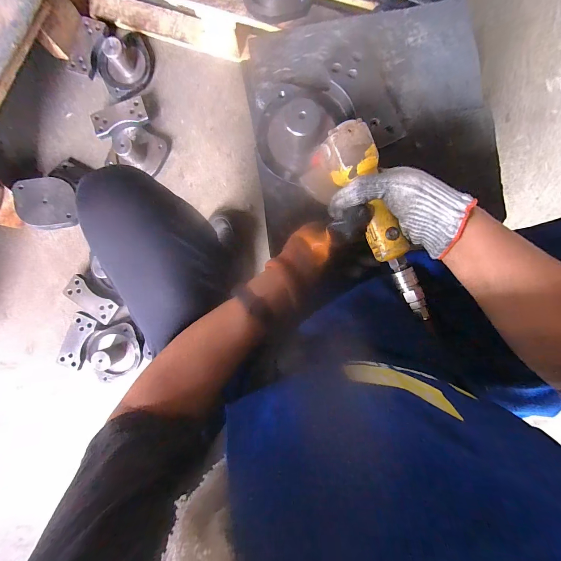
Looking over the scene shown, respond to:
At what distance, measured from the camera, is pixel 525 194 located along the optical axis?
72.8 centimetres

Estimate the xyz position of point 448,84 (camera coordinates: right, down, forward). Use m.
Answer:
(0.258, -0.302, 0.430)

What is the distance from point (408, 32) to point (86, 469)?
2.211 ft

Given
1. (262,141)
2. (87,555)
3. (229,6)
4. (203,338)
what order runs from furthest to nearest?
(229,6) → (262,141) → (203,338) → (87,555)

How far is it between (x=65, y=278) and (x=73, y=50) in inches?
23.16

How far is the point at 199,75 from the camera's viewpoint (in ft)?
2.517

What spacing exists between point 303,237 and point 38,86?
35.65 inches

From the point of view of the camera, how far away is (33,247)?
0.754 metres

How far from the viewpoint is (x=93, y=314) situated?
72.1 cm

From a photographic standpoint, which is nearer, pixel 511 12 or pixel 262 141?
pixel 262 141

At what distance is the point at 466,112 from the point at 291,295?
0.401 meters

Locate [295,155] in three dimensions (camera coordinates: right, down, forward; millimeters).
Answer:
(22, -193, 432)

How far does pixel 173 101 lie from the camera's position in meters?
0.767

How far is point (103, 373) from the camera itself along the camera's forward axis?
74.3cm

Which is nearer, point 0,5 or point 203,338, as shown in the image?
point 203,338

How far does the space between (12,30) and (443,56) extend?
0.884 m

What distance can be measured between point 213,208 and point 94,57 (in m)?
0.496

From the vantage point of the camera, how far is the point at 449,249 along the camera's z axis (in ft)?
0.947

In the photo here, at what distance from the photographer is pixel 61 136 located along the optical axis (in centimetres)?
77.1

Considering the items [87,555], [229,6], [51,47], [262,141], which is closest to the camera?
[87,555]

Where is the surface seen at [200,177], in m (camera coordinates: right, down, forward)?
(-0.219, -0.282, 0.764)

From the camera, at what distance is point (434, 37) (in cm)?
43.1
